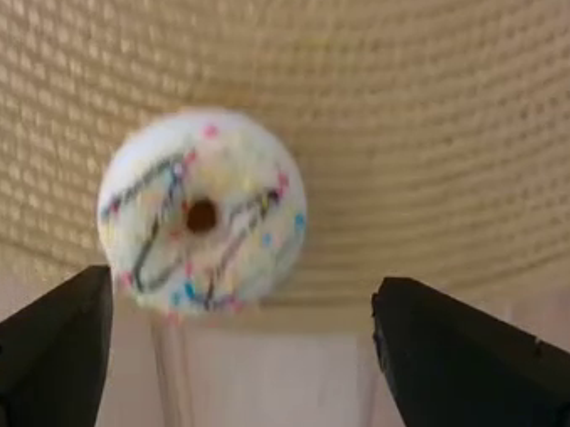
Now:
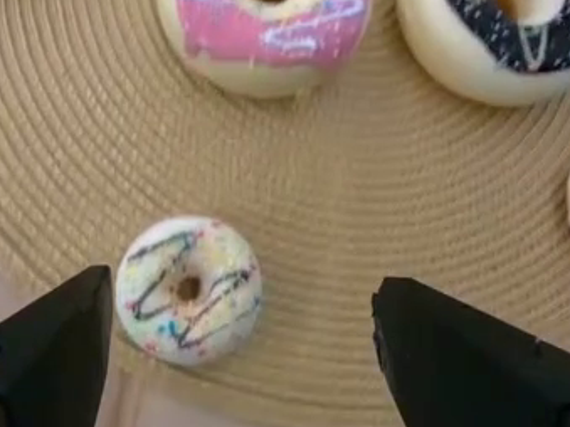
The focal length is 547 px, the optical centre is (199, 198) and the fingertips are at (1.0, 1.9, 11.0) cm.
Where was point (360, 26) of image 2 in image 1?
out of view
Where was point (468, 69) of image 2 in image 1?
out of view
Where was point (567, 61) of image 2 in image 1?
out of view
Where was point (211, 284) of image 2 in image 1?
[229, 213]
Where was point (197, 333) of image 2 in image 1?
[226, 289]
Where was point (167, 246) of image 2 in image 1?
[147, 187]
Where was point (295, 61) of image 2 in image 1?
out of view
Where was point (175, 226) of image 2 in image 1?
[150, 150]
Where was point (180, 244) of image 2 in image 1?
[166, 179]
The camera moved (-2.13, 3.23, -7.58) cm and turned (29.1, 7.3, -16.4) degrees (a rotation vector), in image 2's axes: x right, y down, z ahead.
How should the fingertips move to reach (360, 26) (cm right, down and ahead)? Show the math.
Match in image 1: out of view, so can't triangulate
Estimated depth ~ 19.6 cm
Right of the camera = (x - centre x) * depth / focal length = (360 - 199) * 19.6 / 547 = 5.8 cm
Down from the camera = (y - centre y) * depth / focal length = (26 - 198) * 19.6 / 547 = -6.2 cm
From the fingertips = (right, down, depth) - fingertips = (5.8, -6.2, 19.6) - (1.0, 1.9, 11.0) = (4.8, -8.1, 8.6) cm
Between the fingers? no
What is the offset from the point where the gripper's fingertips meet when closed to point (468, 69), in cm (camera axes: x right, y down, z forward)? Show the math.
Match in image 1: out of view, so can't triangulate
Estimated depth ~ 20.4 cm
Right of the camera = (x - centre x) * depth / focal length = (468 - 199) * 20.4 / 547 = 10.0 cm
Down from the camera = (y - centre y) * depth / focal length = (69 - 198) * 20.4 / 547 = -4.8 cm
From the fingertips = (right, down, depth) - fingertips = (10.0, -4.8, 20.4) - (1.0, 1.9, 11.0) = (9.0, -6.7, 9.4) cm
Between the fingers? no
